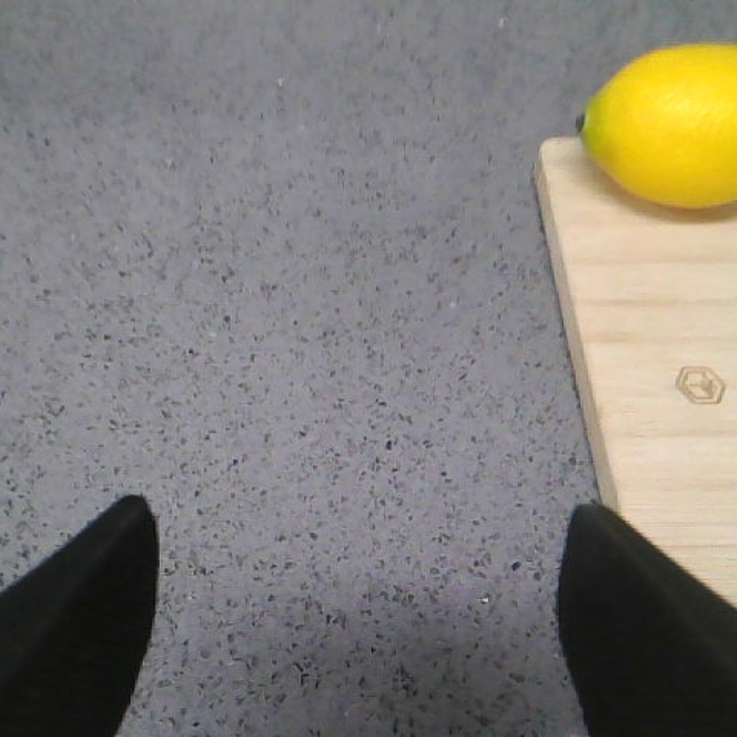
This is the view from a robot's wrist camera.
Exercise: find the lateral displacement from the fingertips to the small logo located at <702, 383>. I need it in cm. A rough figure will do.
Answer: right: 13 centimeters
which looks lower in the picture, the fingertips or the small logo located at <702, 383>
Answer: the fingertips
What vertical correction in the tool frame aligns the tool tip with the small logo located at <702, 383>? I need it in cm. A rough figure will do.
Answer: down: 4 centimeters
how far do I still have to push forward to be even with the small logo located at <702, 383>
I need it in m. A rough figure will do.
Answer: 0.16 meters
